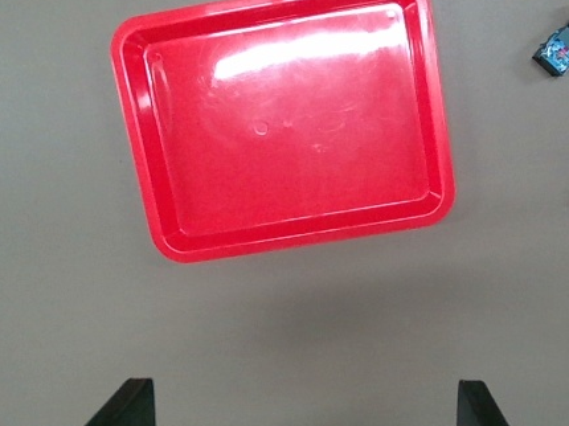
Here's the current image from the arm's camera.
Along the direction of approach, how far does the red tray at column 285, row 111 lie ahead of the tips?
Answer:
41 centimeters.
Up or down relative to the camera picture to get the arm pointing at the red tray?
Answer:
Up.
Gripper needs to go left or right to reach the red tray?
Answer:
Left.
